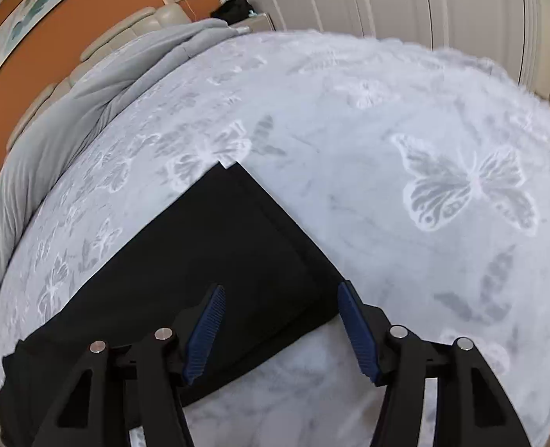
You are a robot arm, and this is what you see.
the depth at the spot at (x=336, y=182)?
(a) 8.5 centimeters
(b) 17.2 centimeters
b
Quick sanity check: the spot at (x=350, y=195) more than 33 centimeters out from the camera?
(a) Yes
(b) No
b
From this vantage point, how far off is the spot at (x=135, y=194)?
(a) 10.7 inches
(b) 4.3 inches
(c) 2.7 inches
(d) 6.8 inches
a
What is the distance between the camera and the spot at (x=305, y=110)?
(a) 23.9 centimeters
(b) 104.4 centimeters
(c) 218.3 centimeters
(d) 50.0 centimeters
a
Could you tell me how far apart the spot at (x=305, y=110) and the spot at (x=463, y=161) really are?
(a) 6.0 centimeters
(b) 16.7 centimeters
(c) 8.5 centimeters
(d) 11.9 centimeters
b
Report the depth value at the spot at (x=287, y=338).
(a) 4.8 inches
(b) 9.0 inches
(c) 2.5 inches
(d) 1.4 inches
a
